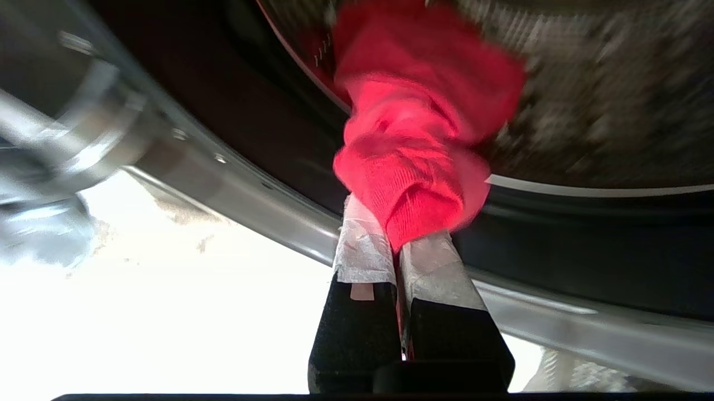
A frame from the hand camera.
Input: What's the distance from my viewpoint to pixel [204, 362]?
Output: 68.8 centimeters
Input: Along the viewing direction, how far away is pixel [162, 348]?
Output: 70.2 centimeters
Input: quick q: pixel [154, 27] under 50 centimeters from the cam? (yes/no)
Output: yes
Input: Which of pixel [255, 219] and pixel [218, 369] is the camera farther from?
Output: pixel [218, 369]
